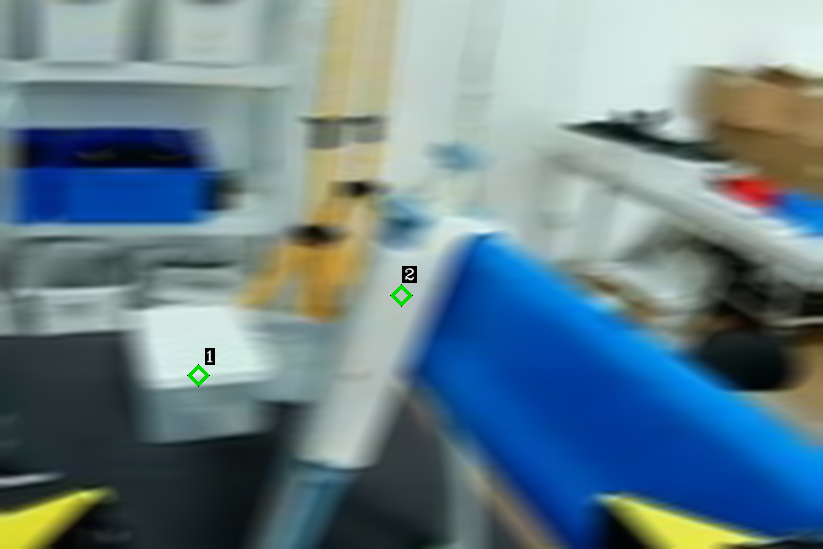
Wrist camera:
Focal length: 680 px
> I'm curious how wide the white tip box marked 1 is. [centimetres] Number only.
11.1
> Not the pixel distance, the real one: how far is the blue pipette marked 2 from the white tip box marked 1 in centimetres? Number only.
32.0
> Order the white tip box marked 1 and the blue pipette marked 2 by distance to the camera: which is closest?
blue pipette
